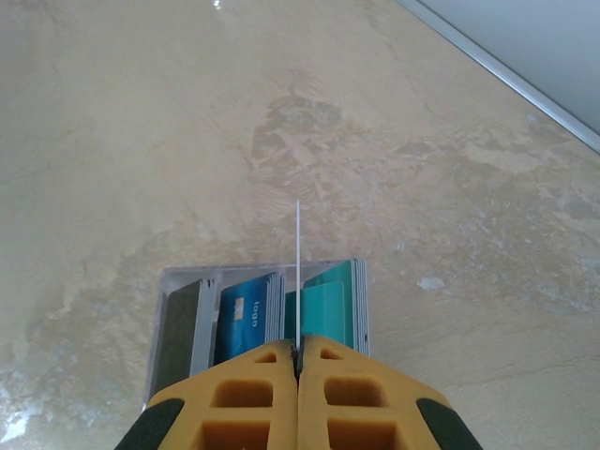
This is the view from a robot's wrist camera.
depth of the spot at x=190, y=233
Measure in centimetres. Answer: 25.2 cm
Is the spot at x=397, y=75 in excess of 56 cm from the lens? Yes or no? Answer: no
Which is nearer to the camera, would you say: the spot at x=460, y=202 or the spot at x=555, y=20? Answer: the spot at x=460, y=202
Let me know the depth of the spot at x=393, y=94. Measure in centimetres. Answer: 28.7 cm
